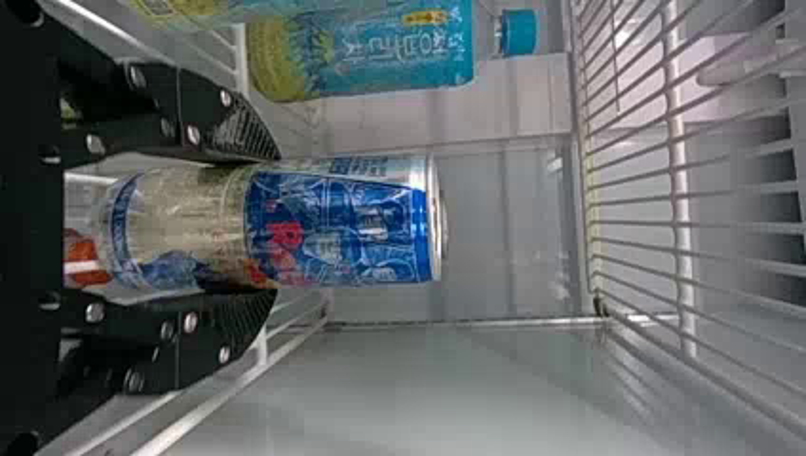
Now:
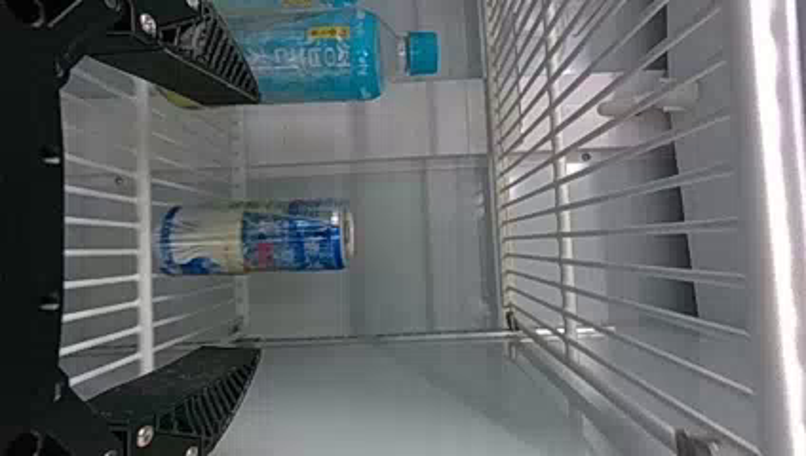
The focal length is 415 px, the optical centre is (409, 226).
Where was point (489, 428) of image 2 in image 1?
[616, 428]
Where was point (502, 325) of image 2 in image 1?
[589, 310]
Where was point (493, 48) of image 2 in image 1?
[579, 18]
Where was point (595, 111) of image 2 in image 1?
[694, 81]
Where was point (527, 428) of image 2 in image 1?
[658, 429]
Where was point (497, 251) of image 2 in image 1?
[582, 235]
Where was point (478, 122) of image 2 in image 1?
[561, 100]
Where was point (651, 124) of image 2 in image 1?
[759, 92]
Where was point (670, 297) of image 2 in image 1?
[775, 281]
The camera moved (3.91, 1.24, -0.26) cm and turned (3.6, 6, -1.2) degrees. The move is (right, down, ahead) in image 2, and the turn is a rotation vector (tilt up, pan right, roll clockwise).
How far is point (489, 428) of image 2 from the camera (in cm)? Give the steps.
Same point in image 1: (616, 428)
Lens distortion: small
With the camera's turn undone = (616, 428) rotated by (-3.6, -6, 1.2) degrees = (566, 455)
Disparity in x = 566 − 489 = 77 px
Pixels from centre = 566 − 409 = 157 px
Depth = (focal length × move right − pixels from centre × move ahead) ÷ disparity = (415 × 3.91 − 157 × (-0.26)) ÷ 77 = (1622.65 − (-40.82)) ÷ 77 = 1663.47 ÷ 77 = 21.6 cm
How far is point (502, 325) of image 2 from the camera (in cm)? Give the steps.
Same point in image 1: (589, 310)
Lens distortion: small
With the camera's turn undone = (589, 310) rotated by (-3.6, -6, 1.2) degrees = (540, 337)
Disparity in x = 540 − 502 = 38 px
Pixels from centre = 540 − 409 = 131 px
Depth = (focal length × move right − pixels from centre × move ahead) ÷ disparity = (415 × 3.91 − 131 × (-0.26)) ÷ 38 = (1622.65 − (-34.06)) ÷ 38 = 1656.71 ÷ 38 = 43.6 cm
